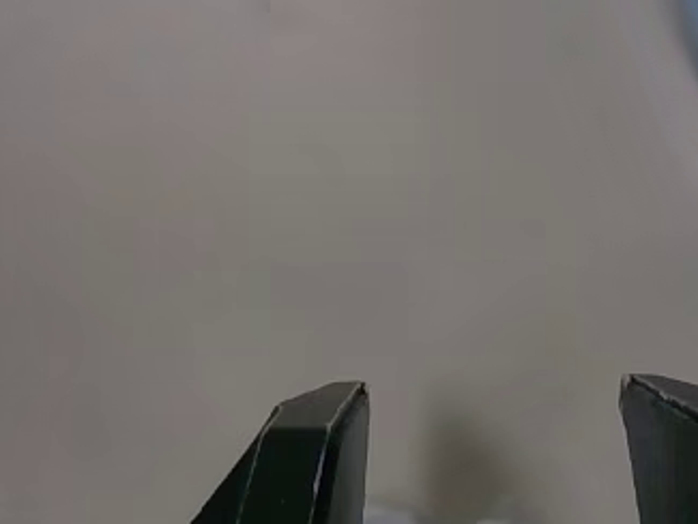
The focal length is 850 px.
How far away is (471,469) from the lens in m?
0.128

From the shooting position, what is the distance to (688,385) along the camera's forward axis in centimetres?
9.0

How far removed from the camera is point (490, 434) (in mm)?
131

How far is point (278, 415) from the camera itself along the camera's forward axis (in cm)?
8.2

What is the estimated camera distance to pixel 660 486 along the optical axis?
8.6cm

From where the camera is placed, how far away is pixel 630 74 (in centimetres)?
16.0

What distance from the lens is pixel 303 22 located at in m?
0.157

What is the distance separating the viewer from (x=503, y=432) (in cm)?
13.1
